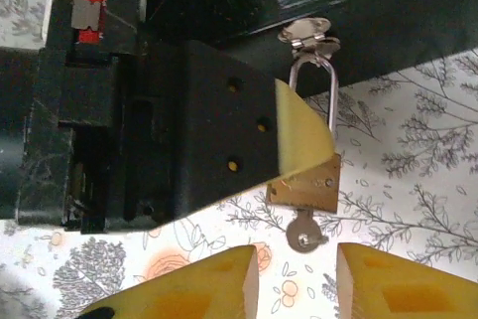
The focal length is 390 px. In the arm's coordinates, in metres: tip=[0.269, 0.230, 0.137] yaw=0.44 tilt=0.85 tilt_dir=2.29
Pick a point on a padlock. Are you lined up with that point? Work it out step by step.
Padlock: pixel (306, 188)
Spot straight below the gripper: (368, 263)
Offset right in the image ≈ -0.012 m
Offset up in the image ≈ 0.029 m
Image right, in the arm's axes = (cos(yaw), sin(yaw)) = (cos(0.44), sin(0.44)) = (0.905, 0.426)
Image up, in the arm's axes = (-sin(yaw), cos(yaw)) = (-0.426, 0.905)
Move = offset right · image right + offset up · image up = -0.012 · (0.905, 0.426) + 0.029 · (-0.426, 0.905) = (-0.023, 0.021) m
Target = tip + move = (0.269, 0.230) + (-0.023, 0.021) = (0.246, 0.251) m
Length of the move = √((-0.023)² + 0.021²) = 0.031 m
Lined up (within 0.02 m)? 0.031 ≥ 0.02, so no
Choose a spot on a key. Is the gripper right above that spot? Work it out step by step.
Key: pixel (301, 233)
Spot straight below the gripper: (368, 263)
Offset right in the image ≈ -0.016 m
Offset up in the image ≈ 0.012 m
Image right, in the arm's axes = (cos(yaw), sin(yaw)) = (cos(0.44), sin(0.44)) = (0.905, 0.426)
Image up, in the arm's axes = (-sin(yaw), cos(yaw)) = (-0.426, 0.905)
Move = offset right · image right + offset up · image up = -0.016 · (0.905, 0.426) + 0.012 · (-0.426, 0.905) = (-0.020, 0.004) m
Target = tip + move = (0.269, 0.230) + (-0.020, 0.004) = (0.249, 0.234) m
Length of the move = √((-0.020)² + 0.004²) = 0.02040 m
Lined up (within 0.02 m)? 0.02040 ≥ 0.02, so no
